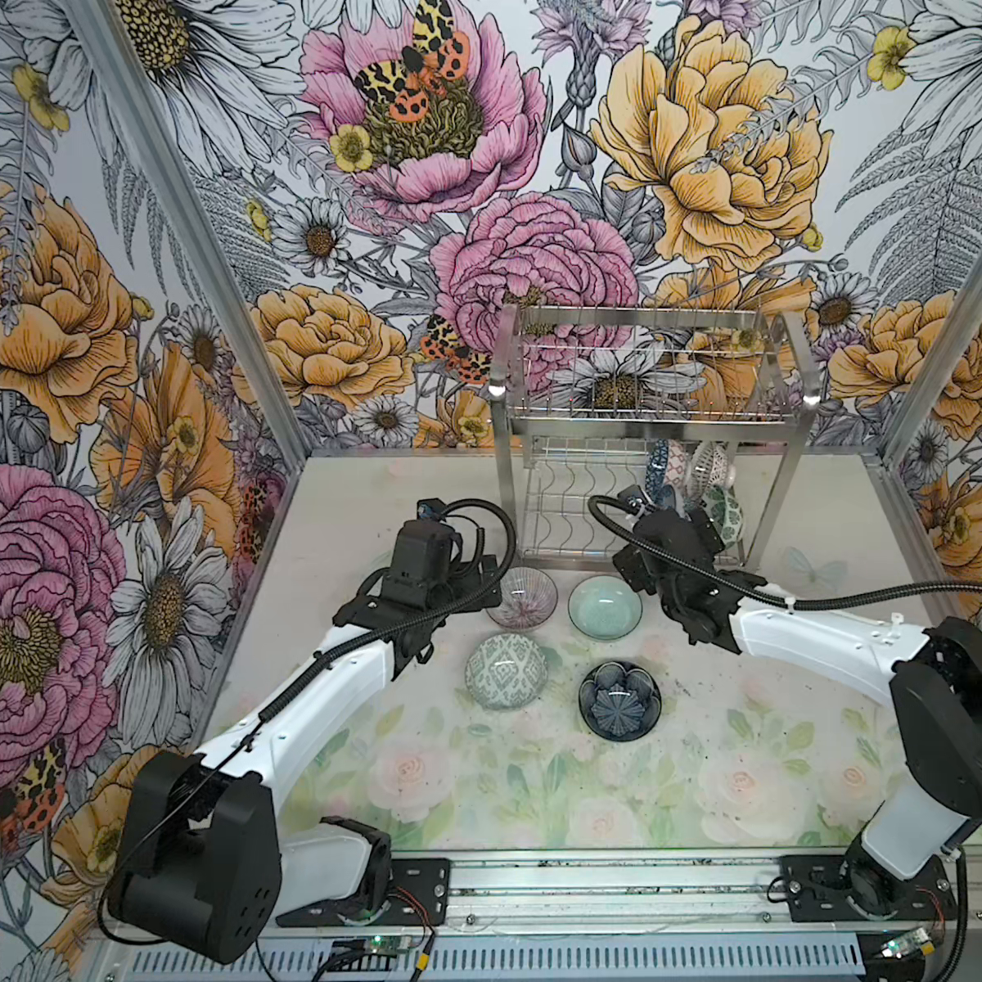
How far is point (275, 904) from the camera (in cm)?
45.9
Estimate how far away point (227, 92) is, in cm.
78.8
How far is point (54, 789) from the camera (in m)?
0.673
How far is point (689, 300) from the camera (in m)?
1.023
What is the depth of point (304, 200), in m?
0.893
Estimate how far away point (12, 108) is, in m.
0.619
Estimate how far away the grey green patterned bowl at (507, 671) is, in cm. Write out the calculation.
True size ≈ 12.0 cm
Edges: (466, 671), (548, 671)
Size in the image = 548 - 466 = 82 px
Focal length ≈ 620 px
Depth = focal length * true size / size in the image = 620 * 12.0 / 82 = 90.7 cm
